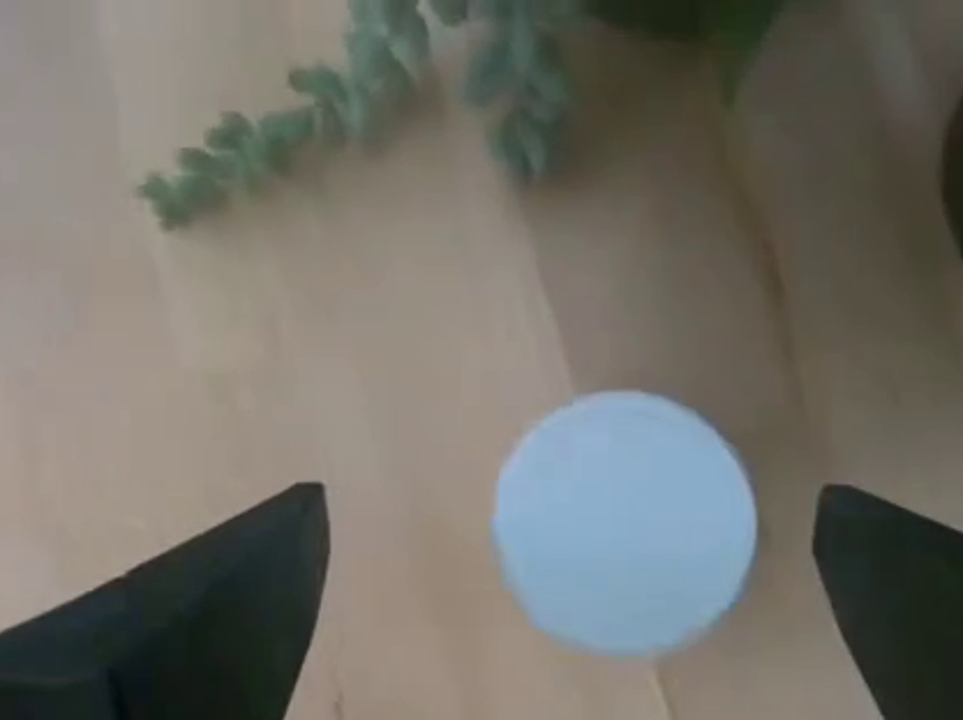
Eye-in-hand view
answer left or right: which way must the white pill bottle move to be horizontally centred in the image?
left
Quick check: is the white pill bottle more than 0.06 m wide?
no
